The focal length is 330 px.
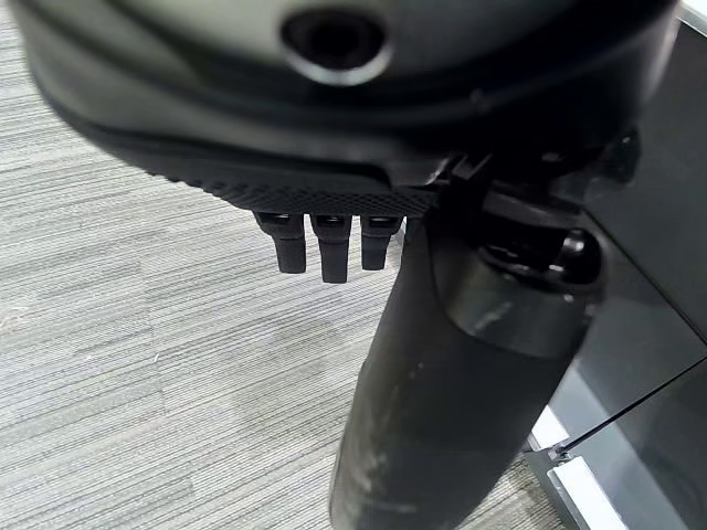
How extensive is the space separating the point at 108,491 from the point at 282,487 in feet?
0.69

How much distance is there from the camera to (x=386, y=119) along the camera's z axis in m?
0.05

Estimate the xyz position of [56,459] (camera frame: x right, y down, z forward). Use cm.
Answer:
(-39.8, 23.1, 42.0)

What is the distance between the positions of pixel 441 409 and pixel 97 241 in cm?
70.6

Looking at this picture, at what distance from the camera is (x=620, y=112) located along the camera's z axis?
0.05m

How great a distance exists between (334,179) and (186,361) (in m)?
0.52

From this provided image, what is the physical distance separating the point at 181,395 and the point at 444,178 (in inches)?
20.75

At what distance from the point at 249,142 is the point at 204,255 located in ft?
1.95

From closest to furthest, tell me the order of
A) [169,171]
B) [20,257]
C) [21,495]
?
[169,171] → [21,495] → [20,257]

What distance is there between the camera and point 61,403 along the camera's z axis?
0.45m

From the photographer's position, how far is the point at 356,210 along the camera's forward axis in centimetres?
8.1

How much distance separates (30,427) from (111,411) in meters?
0.10

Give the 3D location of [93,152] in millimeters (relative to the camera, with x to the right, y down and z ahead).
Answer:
(-550, -250, 666)

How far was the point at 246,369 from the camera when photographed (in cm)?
49.6

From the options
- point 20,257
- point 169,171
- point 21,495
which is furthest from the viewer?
point 20,257

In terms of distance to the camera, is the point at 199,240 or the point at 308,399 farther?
the point at 199,240

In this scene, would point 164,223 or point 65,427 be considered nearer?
point 65,427

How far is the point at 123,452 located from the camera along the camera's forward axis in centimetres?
43.2

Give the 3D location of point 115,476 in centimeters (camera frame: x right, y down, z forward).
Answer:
(-32.0, 25.0, 42.0)

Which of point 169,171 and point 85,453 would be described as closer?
point 169,171

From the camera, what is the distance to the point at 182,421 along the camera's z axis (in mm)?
456

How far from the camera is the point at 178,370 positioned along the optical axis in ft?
1.60

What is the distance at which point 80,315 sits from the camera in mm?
510
